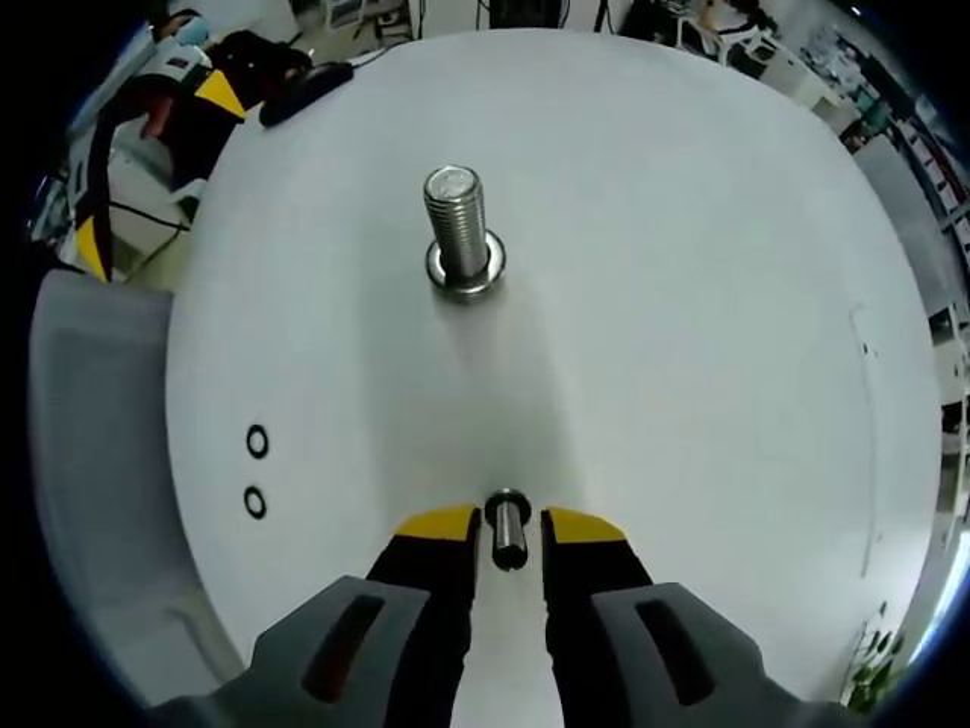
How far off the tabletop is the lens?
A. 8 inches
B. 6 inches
B. 6 inches
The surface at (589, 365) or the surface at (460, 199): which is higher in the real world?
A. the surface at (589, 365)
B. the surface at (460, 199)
B. the surface at (460, 199)
